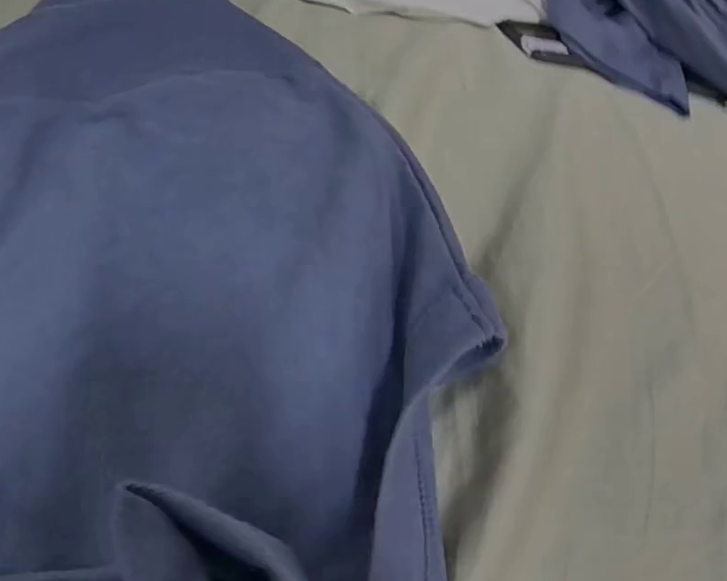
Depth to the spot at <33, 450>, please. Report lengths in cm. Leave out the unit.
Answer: 11.1
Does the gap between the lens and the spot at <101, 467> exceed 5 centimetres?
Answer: Yes
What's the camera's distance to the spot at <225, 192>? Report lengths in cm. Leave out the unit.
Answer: 16.5
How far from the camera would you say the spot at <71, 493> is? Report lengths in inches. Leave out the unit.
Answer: 4.2
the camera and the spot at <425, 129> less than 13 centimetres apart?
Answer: No
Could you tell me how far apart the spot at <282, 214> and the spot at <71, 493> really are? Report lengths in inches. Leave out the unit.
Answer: 4.1
